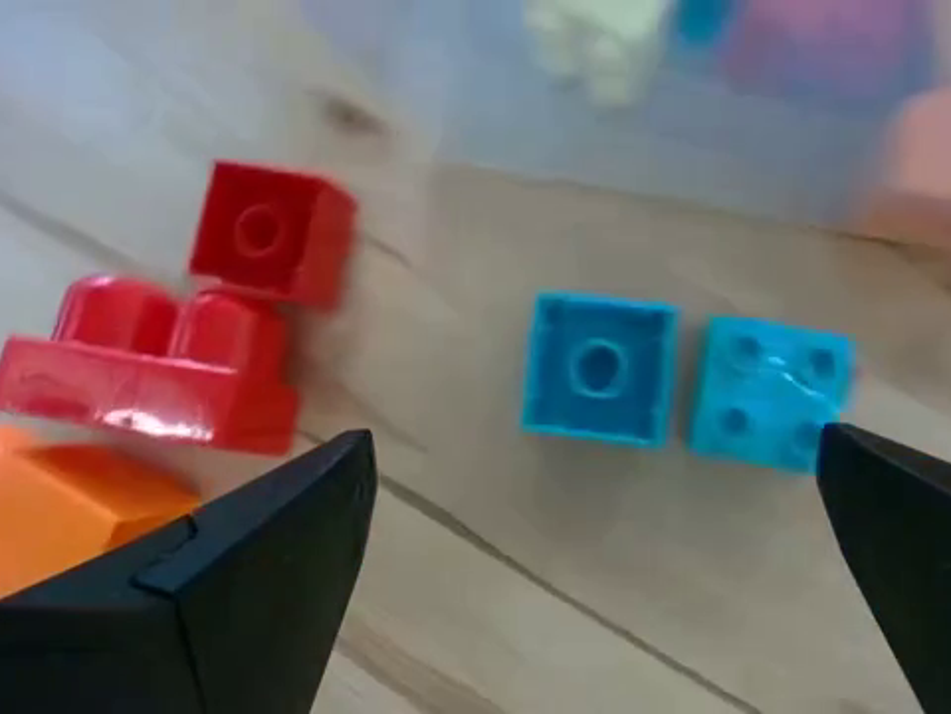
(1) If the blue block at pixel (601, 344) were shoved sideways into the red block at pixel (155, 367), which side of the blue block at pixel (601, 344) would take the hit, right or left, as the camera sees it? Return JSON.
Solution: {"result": "left"}
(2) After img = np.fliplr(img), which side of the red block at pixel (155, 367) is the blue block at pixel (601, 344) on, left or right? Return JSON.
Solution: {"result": "left"}
